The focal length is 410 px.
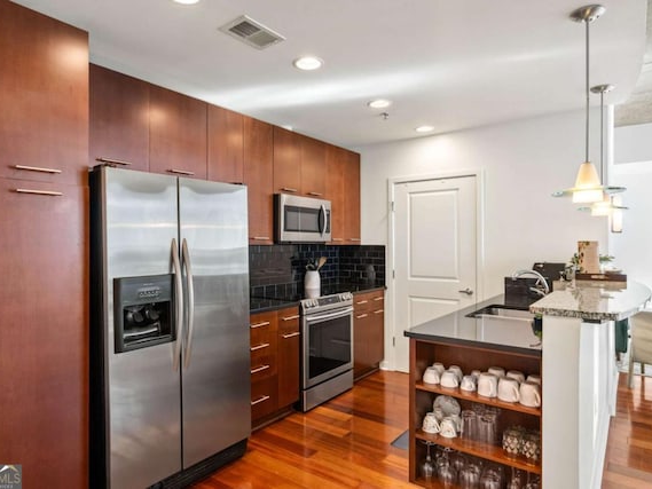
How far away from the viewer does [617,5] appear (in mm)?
1870

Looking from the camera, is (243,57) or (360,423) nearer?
(243,57)

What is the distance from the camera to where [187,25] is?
6.50 ft

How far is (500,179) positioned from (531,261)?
781 mm

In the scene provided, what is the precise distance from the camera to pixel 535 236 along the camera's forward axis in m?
3.61

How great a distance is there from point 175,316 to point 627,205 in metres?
5.37

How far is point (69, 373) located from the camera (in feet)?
6.11

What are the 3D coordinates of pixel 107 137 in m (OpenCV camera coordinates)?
(-1.21, -0.59, 2.24)

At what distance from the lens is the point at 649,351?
3.54 m

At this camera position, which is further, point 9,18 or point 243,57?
point 243,57

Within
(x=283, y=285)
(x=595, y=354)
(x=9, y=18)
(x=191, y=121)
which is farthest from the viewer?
(x=283, y=285)

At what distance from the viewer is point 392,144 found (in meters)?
4.40

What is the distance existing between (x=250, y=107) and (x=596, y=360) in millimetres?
2867

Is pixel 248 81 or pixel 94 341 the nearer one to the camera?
pixel 94 341

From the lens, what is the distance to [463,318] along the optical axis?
8.42 feet

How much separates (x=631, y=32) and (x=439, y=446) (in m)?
2.38

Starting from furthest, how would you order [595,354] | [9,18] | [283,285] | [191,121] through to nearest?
[283,285], [191,121], [595,354], [9,18]

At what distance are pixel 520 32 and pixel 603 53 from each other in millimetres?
630

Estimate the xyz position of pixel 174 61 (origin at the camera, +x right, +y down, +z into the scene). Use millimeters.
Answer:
(-883, -1068, 2385)

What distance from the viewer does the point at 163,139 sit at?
99.8 inches

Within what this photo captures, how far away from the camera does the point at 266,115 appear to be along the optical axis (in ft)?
11.5

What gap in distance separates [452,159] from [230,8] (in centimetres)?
276

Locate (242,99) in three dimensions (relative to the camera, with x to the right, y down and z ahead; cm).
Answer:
(-63, -109, 308)
